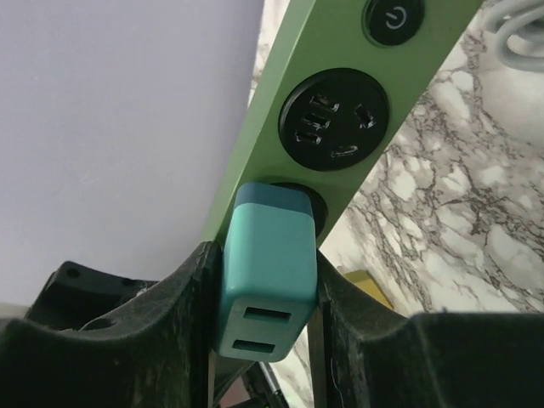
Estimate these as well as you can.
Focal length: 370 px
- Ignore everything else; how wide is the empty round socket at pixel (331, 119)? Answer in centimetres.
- 3.2 cm
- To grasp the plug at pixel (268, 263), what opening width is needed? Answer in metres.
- 0.027 m
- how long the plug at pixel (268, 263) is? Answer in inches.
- 2.2 in
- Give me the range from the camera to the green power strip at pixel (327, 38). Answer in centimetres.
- 9.6 cm
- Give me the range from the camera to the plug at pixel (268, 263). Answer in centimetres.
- 10.5 cm
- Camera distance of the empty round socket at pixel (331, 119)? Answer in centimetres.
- 10.9 cm
